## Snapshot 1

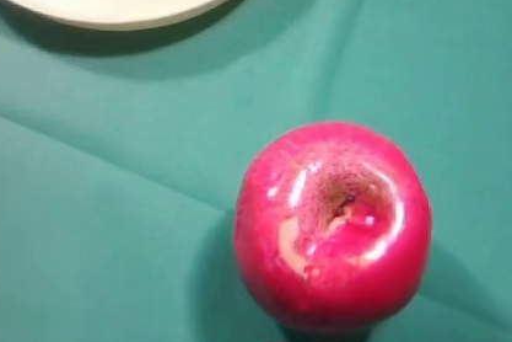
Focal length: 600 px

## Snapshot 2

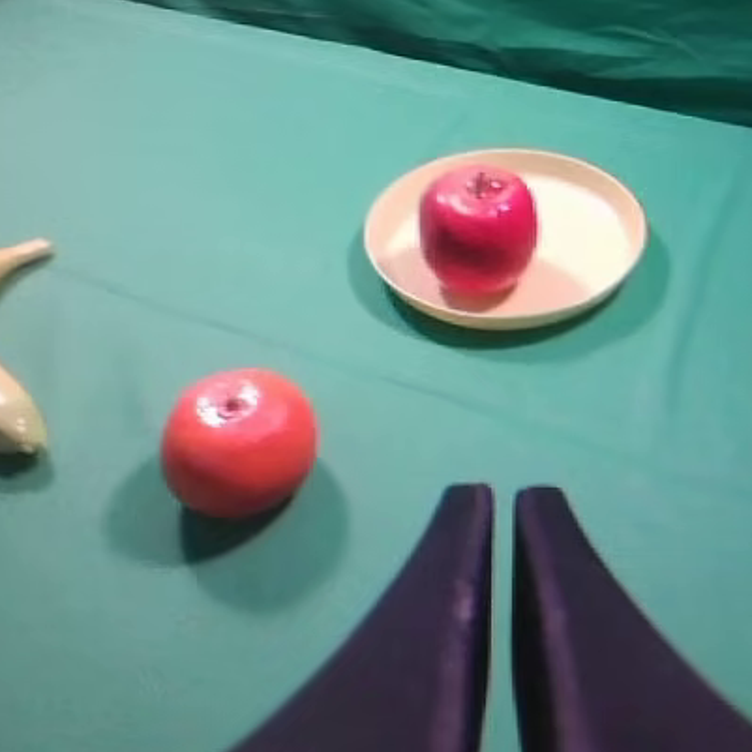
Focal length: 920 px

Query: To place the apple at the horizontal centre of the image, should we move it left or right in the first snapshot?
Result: Left.
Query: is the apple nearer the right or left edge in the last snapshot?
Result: Left.
